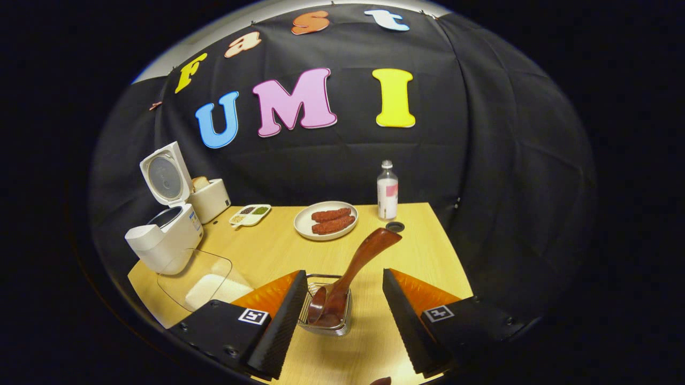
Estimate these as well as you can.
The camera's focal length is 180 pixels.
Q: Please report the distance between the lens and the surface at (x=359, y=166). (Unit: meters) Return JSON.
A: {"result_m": 0.692}
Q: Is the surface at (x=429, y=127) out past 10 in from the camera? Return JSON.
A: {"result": true}
